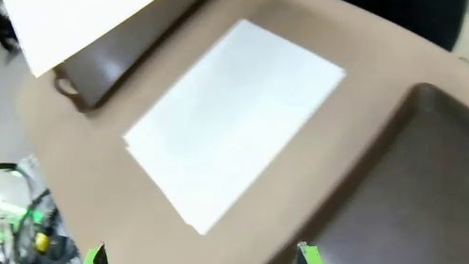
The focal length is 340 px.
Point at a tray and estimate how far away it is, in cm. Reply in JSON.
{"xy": [407, 233], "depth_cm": 31.8}
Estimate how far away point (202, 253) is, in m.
0.427
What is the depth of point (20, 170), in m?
0.907
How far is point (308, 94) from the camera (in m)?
0.448
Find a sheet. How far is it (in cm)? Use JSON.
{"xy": [204, 143], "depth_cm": 49.5}
